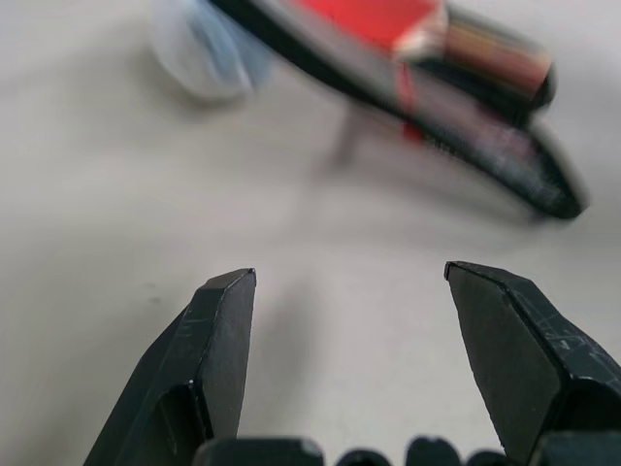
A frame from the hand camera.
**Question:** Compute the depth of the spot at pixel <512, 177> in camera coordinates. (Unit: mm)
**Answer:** 182 mm

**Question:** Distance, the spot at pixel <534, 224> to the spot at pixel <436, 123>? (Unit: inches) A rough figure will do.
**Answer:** 3 in

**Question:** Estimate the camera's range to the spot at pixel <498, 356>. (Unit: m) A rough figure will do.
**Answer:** 0.08 m

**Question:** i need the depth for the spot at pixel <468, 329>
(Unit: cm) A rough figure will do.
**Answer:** 9 cm

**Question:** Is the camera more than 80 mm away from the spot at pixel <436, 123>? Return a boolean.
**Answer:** True

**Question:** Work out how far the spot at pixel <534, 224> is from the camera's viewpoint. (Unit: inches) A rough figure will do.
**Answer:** 8 in

